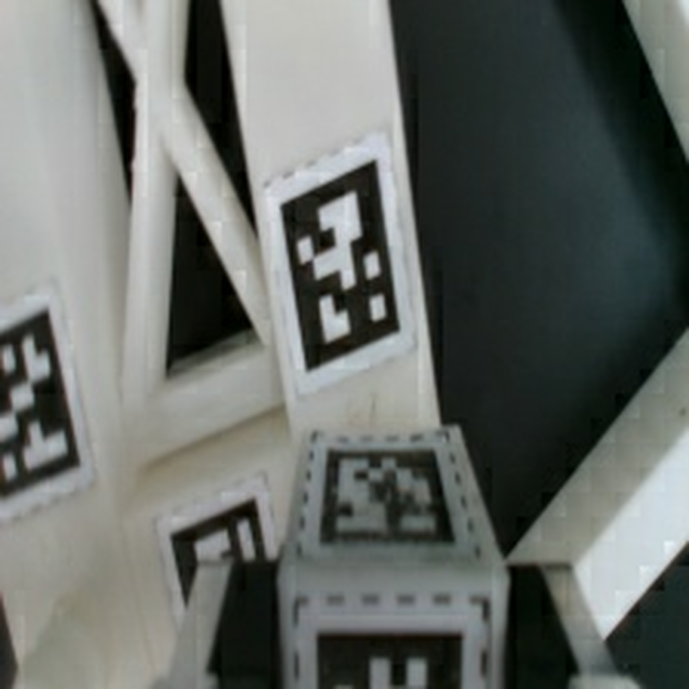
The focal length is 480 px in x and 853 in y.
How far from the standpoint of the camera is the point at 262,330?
0.105 metres

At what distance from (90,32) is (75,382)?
0.046m

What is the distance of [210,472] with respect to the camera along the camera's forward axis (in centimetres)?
10.3

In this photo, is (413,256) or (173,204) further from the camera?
(173,204)

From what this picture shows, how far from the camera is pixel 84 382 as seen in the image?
0.101 metres

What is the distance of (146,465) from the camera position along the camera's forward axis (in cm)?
11.0

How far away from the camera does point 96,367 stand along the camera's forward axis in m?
0.103

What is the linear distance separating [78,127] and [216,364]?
0.041 m

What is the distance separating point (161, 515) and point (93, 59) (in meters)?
0.061

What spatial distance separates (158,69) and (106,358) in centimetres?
3.7

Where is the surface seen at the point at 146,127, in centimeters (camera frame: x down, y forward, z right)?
(-2.5, 10.0, -4.2)

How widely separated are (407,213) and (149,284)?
5.7cm

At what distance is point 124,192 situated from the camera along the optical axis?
4.74 inches

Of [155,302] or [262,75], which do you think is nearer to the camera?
[262,75]

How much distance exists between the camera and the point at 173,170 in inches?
4.34

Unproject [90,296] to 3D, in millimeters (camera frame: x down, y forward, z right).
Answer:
(-5, 104, -55)

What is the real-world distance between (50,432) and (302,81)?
0.067m

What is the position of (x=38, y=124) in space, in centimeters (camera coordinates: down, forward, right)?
(-2.4, 9.5, -6.1)

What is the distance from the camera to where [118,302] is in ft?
0.370

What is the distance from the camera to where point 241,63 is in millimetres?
89
